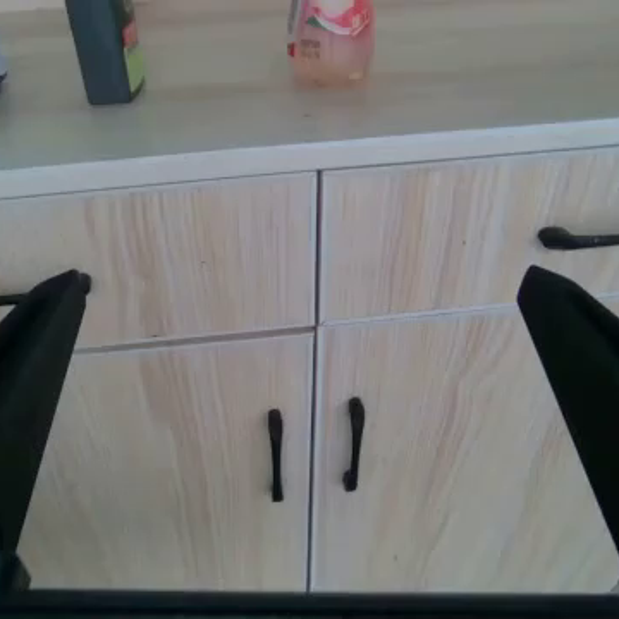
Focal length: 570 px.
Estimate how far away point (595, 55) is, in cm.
44.0
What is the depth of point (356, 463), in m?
0.551
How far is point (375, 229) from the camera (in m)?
0.385
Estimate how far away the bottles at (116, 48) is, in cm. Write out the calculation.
Actual span ≈ 4.4 cm
Endpoints: (78, 54), (138, 45)
Apparent span = √((138 − 78)² + (54 − 45)²) = 61 px
Depth = focal length × actual span ÷ apparent span = 570 × 4.4 ÷ 61 = 41.1 cm
